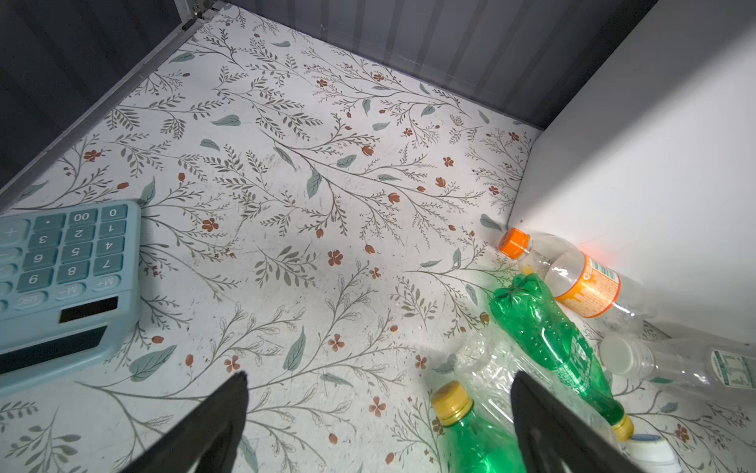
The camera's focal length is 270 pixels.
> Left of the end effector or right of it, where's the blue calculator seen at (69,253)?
left
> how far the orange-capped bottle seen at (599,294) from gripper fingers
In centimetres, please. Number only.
28.5
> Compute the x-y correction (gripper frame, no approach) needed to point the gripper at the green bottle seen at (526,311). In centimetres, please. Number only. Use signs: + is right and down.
[14.4, 8.5]
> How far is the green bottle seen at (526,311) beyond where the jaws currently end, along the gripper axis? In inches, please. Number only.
5.3
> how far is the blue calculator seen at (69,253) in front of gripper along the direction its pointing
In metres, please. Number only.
0.125
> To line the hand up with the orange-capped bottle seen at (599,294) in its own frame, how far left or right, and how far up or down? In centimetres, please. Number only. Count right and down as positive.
[22.7, 8.2]
